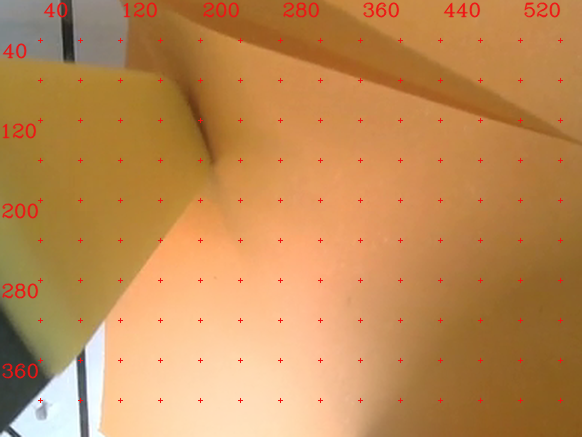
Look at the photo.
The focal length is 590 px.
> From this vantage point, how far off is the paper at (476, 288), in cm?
7.4 cm
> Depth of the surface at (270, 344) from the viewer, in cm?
10.1 cm
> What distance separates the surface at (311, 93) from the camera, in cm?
8.5 cm
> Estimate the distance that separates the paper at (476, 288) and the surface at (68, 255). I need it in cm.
4.9 cm
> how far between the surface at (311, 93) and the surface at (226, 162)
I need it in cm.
2.0 cm
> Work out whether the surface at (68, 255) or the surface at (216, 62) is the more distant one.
the surface at (216, 62)
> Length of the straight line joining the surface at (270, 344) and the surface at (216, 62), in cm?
4.6 cm
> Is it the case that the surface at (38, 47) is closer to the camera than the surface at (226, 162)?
no
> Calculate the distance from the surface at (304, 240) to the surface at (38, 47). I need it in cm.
7.6 cm
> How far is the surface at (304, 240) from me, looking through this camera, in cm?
9.1 cm
